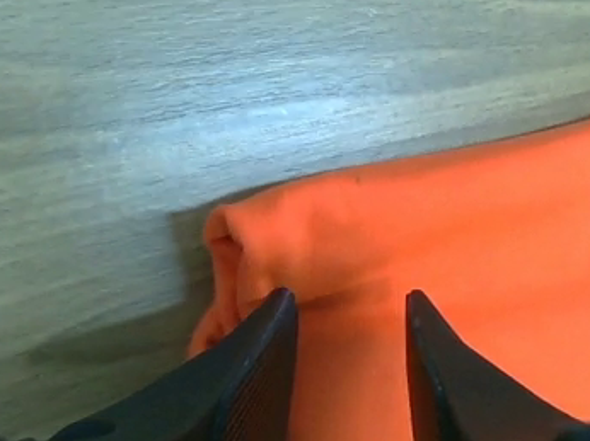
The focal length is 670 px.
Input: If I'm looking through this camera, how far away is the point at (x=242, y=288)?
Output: 14.7 centimetres
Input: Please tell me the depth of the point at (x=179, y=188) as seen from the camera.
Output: 15.0 centimetres
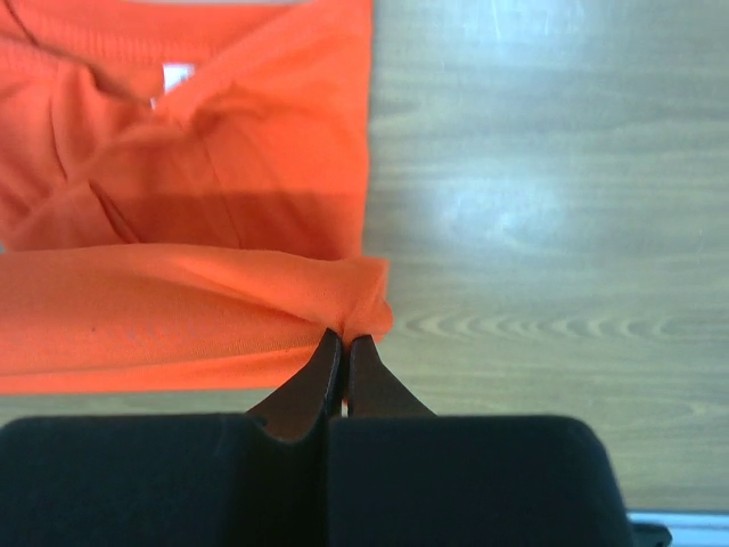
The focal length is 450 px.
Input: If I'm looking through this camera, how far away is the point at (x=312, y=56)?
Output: 21.3 centimetres
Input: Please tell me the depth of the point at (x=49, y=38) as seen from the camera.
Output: 21.5 centimetres
